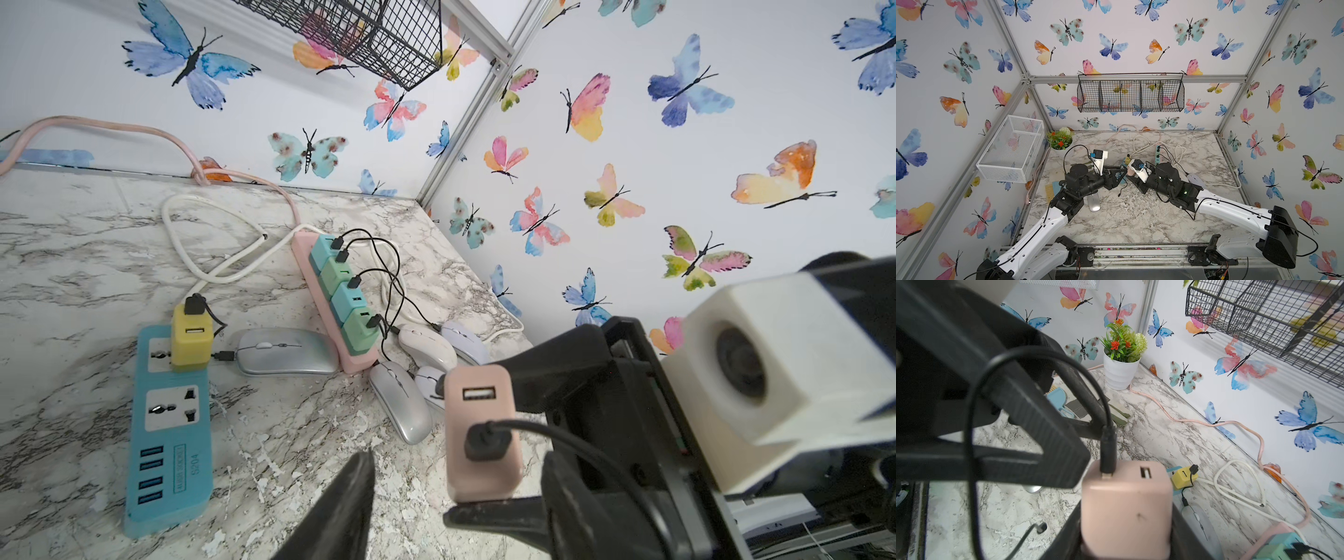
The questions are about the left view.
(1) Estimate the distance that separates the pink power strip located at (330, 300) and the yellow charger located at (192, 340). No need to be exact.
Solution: 0.18 metres
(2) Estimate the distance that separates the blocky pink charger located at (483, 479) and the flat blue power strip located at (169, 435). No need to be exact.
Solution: 0.28 metres
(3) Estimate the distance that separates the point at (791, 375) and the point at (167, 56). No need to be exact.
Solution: 0.59 metres
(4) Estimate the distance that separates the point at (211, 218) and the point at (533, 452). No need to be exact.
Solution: 0.60 metres
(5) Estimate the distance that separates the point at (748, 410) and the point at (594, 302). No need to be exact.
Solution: 0.70 metres
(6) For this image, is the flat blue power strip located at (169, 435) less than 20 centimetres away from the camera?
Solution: no
